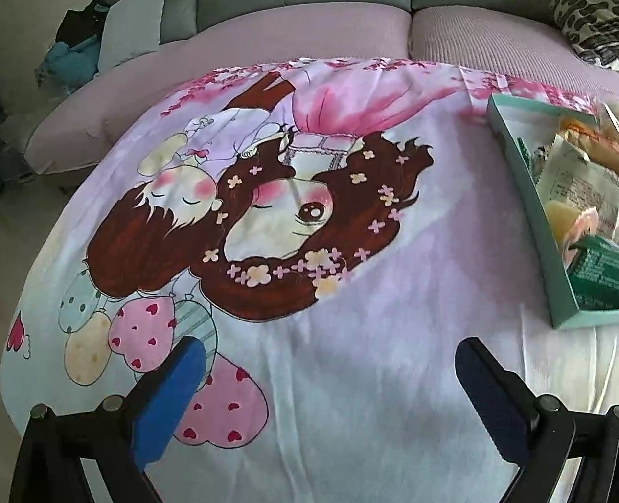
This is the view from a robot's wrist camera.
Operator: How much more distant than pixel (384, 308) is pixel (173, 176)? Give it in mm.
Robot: 101 mm
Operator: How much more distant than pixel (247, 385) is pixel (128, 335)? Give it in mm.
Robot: 29 mm
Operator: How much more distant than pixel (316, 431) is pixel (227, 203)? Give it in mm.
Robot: 108 mm
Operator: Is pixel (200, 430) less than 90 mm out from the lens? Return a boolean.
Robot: False
